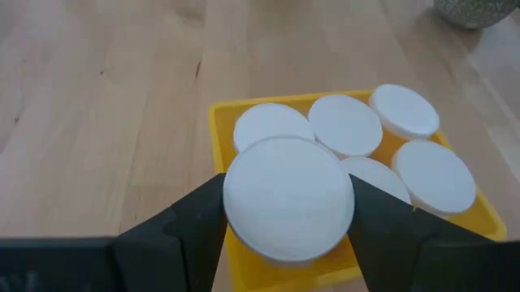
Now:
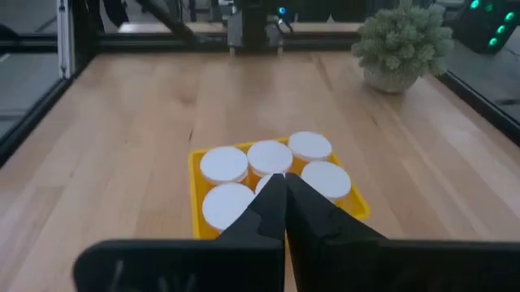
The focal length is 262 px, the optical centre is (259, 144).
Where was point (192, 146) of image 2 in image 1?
[201, 88]
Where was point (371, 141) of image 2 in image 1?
[448, 99]
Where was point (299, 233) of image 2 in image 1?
on the gripper
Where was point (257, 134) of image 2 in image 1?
[295, 75]
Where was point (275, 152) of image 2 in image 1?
[354, 118]
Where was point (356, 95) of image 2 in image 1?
[422, 29]
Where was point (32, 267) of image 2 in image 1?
out of view
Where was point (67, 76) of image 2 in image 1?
out of view
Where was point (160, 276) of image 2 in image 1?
on the gripper
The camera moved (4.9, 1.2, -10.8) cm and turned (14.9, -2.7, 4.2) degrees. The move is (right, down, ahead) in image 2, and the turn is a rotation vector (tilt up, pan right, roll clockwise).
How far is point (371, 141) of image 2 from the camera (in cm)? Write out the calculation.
Match in image 1: (448, 99)
Lens distortion: small
Corrected for the turn = (448, 99) rotated by (-14.9, 2.7, -4.2) degrees = (462, 153)
Shift in x = 462 − 371 = 91 px
Pixels from centre = 462 − 259 = 203 px
Depth = (focal length × move right − pixels from centre × move ahead) / shift = (262 × 4.9 − 203 × (-10.8)) / 91 = (1283.8 − (-2192.4)) / 91 = 3476.2 / 91 = 38.2 cm
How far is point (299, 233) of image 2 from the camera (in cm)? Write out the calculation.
Match in image 1: it moves with the camera, so can't triangulate
Estimated depth ≈ 7.8 cm
